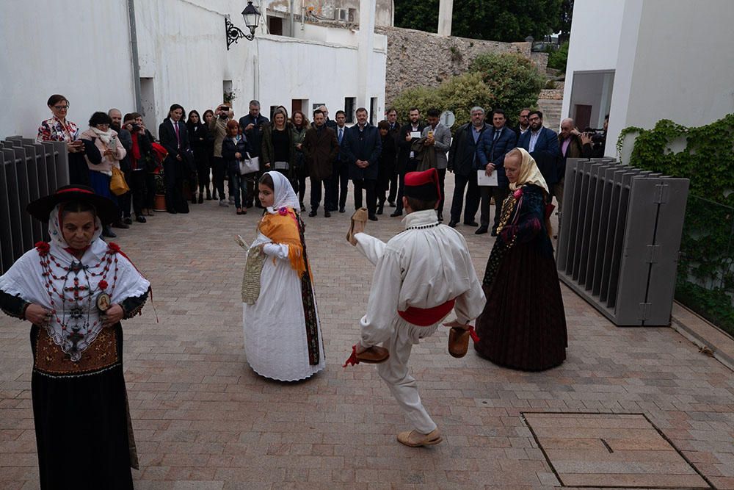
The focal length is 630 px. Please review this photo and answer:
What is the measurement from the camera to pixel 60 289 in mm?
3098

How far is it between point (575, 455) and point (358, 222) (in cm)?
212

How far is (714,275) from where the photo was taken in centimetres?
664

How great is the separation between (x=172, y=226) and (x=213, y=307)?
13.7 feet

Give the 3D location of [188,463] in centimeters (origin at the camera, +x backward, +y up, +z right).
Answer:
(-394, -136, -111)

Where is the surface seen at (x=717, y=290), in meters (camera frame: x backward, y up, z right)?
(-6.57, -0.47, 3.64)

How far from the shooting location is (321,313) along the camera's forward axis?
263 inches

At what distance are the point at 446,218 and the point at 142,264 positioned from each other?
5942 millimetres

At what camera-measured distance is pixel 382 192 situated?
11977 millimetres

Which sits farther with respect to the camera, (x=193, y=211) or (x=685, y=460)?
(x=193, y=211)

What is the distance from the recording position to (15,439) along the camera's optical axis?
13.4 ft

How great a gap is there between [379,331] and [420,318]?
1.12ft

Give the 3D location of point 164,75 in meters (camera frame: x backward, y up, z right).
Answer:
(-12.95, 3.47, -4.16)

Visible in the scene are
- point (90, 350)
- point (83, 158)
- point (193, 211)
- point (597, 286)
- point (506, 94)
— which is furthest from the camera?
point (506, 94)

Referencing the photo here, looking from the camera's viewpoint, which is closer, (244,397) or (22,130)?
(244,397)

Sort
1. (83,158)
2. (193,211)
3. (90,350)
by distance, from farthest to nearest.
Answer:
(193,211) → (83,158) → (90,350)

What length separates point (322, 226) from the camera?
10852 millimetres

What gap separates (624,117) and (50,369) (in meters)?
6.79

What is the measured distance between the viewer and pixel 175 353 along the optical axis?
553cm

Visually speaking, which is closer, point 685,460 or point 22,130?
point 685,460

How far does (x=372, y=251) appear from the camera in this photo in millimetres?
3723

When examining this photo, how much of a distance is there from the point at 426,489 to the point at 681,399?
247 centimetres

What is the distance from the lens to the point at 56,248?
3.10 metres
